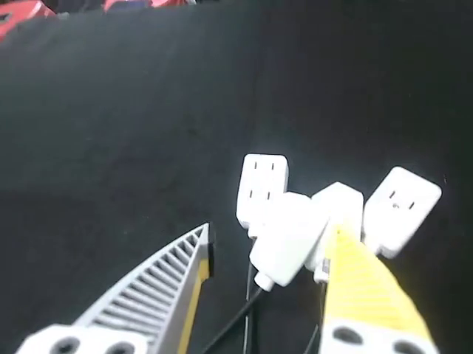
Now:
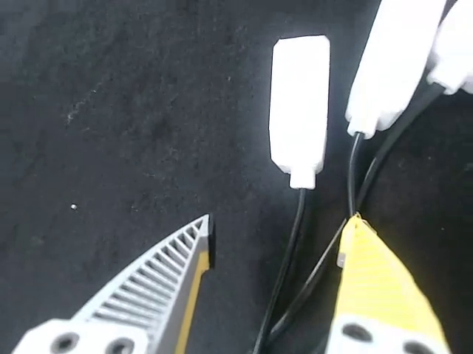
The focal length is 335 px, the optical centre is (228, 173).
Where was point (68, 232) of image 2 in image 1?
hidden
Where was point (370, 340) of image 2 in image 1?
on the gripper
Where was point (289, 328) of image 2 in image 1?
out of view
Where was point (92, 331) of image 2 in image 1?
on the gripper
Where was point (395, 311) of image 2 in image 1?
on the gripper
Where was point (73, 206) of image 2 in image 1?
hidden
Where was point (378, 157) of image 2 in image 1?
hidden
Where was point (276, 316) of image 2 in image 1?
out of view
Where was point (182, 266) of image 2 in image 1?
on the gripper
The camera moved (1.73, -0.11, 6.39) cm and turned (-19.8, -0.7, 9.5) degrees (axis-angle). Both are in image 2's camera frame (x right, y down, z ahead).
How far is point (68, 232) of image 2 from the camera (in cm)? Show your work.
Same point in image 1: hidden, so can't triangulate
Depth by eye: about 17.3 cm
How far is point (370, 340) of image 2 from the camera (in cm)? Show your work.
Same point in image 1: it moves with the camera, so can't triangulate
Depth by eye: about 7.2 cm
